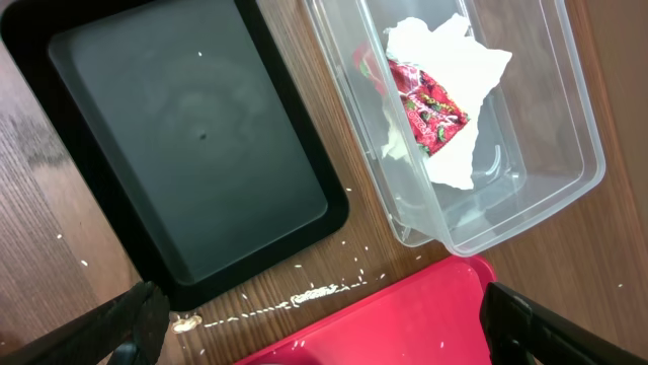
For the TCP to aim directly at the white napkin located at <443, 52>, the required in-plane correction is 12.2 cm to the right and 4.5 cm up.
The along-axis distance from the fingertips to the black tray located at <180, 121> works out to 22.9 cm.
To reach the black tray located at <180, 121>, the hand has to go left.
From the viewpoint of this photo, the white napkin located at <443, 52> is 33.3 cm away.
